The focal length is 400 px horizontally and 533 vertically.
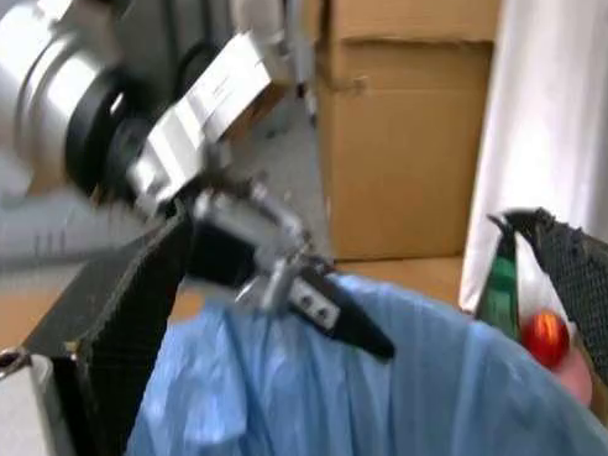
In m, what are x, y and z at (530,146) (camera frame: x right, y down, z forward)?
(0.388, -0.104, 0.659)

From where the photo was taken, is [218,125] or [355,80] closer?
[218,125]

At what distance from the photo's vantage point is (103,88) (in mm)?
226

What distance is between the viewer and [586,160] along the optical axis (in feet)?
2.001

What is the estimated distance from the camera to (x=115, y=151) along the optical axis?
9.01 inches

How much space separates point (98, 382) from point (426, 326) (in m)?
0.192

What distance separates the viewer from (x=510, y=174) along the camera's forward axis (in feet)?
2.284

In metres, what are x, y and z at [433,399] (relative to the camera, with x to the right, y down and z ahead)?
(0.077, 0.077, 0.235)

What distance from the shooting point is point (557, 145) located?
621 millimetres

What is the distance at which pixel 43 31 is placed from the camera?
0.224m

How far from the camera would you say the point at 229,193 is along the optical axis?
0.226m

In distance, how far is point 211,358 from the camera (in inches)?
9.02

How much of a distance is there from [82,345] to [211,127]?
15.7 cm

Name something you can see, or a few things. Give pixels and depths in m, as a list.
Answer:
- blue bag [336, 413]: 0.245 m

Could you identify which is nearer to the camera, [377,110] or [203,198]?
[203,198]

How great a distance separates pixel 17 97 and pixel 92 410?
207 millimetres

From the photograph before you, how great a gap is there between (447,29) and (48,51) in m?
0.727

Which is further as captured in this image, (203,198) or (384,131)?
(384,131)
